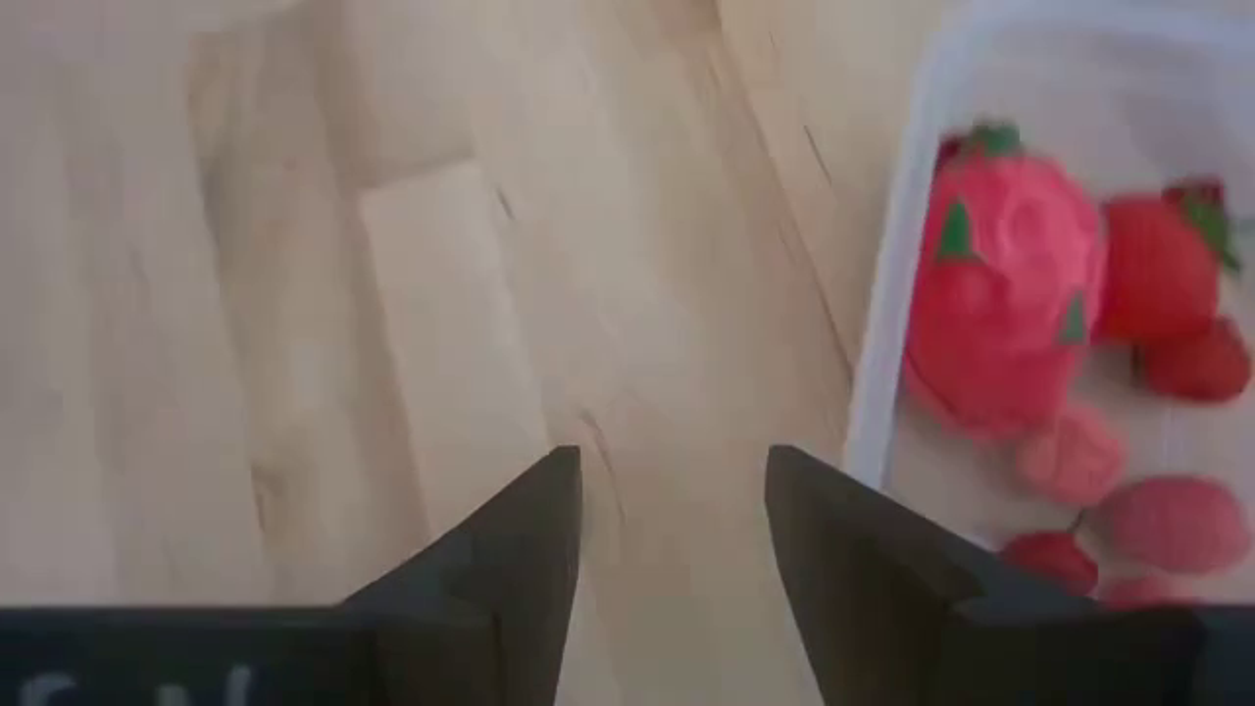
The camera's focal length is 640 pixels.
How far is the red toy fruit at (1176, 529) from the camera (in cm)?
15.7
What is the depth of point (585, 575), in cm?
18.2
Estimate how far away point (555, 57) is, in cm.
21.5
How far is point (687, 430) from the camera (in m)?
0.187
